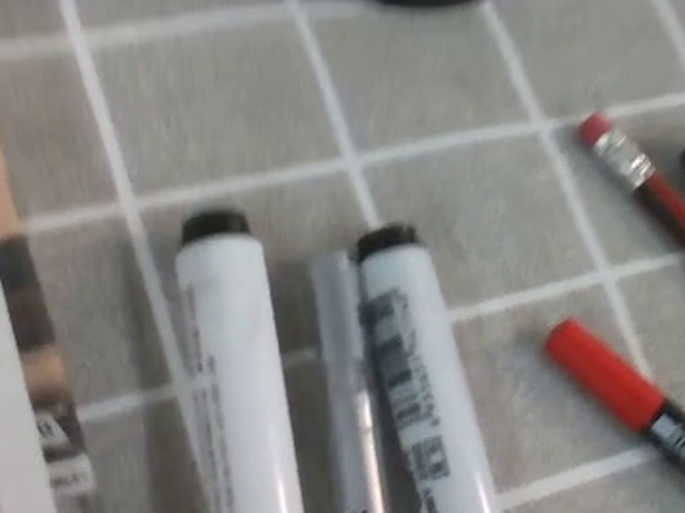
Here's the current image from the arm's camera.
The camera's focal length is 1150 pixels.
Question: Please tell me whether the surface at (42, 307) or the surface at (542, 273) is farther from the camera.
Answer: the surface at (542, 273)

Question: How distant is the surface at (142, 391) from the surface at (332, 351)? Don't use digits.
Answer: four centimetres

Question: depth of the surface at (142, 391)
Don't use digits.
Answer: twenty-two centimetres

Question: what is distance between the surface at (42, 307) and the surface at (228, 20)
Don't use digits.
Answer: eight centimetres

